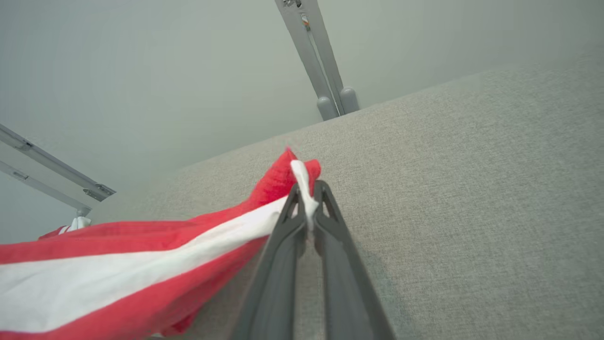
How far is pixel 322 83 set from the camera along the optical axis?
1.999ft

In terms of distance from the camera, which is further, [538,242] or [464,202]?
[464,202]

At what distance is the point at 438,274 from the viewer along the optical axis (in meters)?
0.179

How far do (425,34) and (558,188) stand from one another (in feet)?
1.498

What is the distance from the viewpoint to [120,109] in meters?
0.672

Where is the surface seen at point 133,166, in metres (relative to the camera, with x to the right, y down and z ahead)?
(-0.633, -0.009, 0.864)

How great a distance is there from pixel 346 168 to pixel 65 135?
0.972 m

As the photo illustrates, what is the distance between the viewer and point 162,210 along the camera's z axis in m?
0.382

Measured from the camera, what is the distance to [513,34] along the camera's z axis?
49.1 cm

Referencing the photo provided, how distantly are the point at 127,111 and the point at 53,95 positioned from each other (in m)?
0.207

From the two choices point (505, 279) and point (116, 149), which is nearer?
point (505, 279)

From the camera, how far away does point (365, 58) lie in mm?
554

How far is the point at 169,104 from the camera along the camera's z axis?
2.154ft

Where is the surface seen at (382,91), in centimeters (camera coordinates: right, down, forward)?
(21.6, -20.6, 62.2)

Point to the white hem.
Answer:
(302, 189)

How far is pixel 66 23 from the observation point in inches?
19.48

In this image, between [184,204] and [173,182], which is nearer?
[184,204]

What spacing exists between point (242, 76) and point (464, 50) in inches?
20.94
